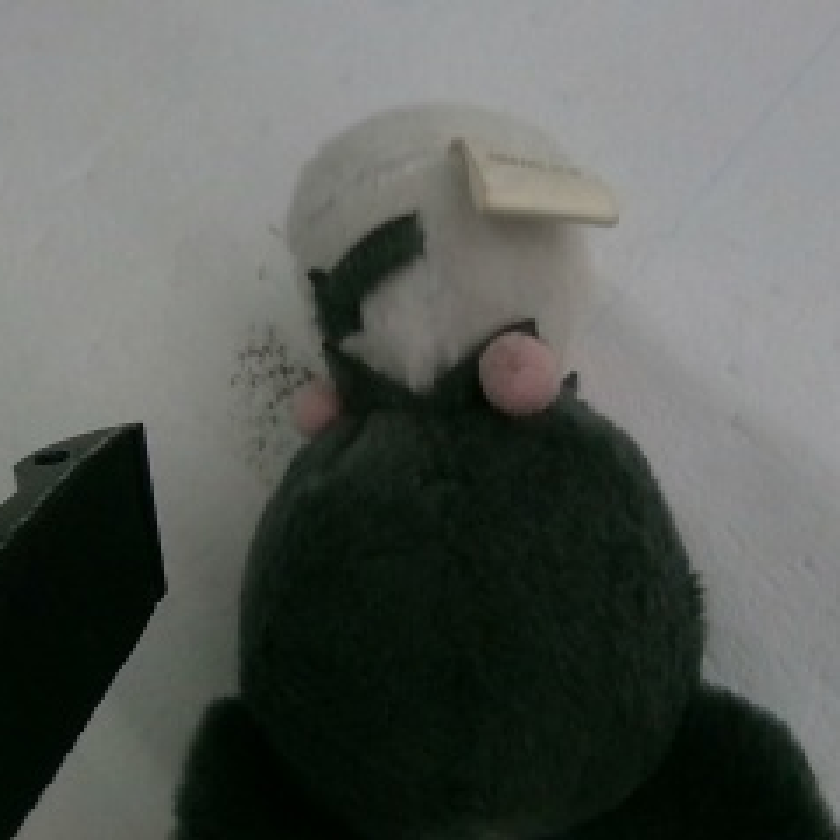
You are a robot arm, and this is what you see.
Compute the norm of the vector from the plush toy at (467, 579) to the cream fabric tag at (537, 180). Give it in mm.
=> It comes to 49 mm.
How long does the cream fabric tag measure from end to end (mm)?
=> Around 20 mm, longest side.
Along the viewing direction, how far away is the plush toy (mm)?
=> 85 mm, roughly.
